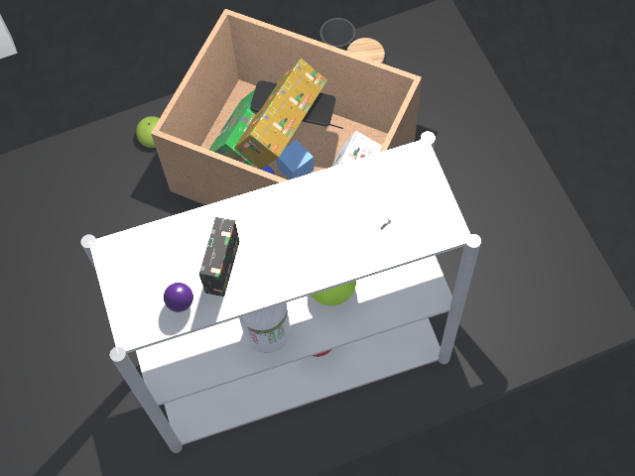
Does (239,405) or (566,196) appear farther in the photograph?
(566,196)

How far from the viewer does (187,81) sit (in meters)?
1.881

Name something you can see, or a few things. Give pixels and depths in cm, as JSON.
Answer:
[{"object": "box", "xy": [281, 114], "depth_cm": 184.6}]

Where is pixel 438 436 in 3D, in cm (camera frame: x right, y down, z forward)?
(29.6, 48.9, 252.3)

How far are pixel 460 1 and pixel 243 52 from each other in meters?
1.249

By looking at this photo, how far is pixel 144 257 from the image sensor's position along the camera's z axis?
141.8cm

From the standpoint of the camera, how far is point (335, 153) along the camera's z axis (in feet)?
6.747

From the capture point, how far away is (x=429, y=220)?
1.429 m

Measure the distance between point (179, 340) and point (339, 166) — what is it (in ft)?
1.305

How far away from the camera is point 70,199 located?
2.033 metres

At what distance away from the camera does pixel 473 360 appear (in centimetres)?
186.5

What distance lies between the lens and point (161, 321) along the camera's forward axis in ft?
4.515

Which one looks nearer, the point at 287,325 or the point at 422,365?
the point at 287,325

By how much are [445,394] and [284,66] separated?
2.321 ft

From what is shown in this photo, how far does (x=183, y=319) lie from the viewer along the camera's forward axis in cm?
137.6

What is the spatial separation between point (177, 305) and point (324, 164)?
761 millimetres

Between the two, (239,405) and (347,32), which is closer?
(239,405)

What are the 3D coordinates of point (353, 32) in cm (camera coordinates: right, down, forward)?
(7.3, -41.3, 206.1)
